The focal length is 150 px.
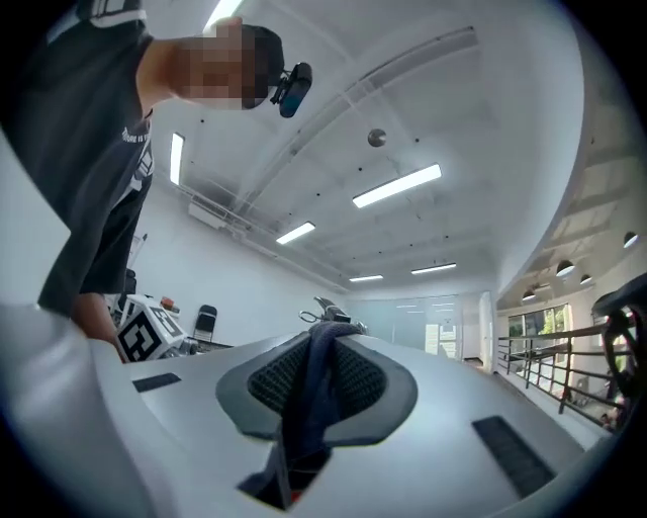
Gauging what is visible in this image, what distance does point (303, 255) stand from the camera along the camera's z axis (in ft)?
16.907

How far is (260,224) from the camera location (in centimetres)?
449.0

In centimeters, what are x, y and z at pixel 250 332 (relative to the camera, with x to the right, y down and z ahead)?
(-195.4, 208.9, 380.7)

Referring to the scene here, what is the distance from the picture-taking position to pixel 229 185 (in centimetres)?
299.8

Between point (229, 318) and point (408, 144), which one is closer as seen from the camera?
point (408, 144)

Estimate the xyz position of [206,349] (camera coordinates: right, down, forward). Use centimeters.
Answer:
(-261.0, 211.7, 271.9)

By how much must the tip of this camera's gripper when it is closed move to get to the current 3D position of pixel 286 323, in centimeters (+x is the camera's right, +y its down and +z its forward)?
(-105.7, 202.9, 446.2)

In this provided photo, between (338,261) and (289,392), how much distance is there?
6.005 metres

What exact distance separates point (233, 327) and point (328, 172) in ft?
14.347

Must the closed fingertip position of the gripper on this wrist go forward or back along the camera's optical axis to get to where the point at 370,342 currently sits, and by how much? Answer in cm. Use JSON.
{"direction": "back", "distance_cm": 2.3}

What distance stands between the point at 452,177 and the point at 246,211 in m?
4.720

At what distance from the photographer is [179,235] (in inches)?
119.47

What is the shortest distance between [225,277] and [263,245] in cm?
137.8

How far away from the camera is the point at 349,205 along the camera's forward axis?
344.5 cm

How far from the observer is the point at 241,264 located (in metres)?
4.053

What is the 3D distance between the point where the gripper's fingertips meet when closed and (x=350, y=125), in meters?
2.749

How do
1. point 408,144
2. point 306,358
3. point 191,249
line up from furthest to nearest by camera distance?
point 191,249 → point 408,144 → point 306,358

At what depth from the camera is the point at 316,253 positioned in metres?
5.457

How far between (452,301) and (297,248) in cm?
521.6

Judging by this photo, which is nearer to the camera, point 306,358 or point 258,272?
point 306,358

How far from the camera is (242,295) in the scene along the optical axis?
3898mm

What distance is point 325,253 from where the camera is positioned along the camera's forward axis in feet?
18.468

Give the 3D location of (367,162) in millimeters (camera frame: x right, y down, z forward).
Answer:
(843, -1700, 2400)

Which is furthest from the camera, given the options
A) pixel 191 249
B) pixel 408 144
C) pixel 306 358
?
pixel 191 249

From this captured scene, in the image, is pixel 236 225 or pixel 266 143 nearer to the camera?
pixel 266 143

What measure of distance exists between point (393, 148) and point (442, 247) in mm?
3537

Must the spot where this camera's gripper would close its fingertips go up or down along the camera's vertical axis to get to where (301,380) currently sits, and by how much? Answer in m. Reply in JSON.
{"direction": "down", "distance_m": 0.030}
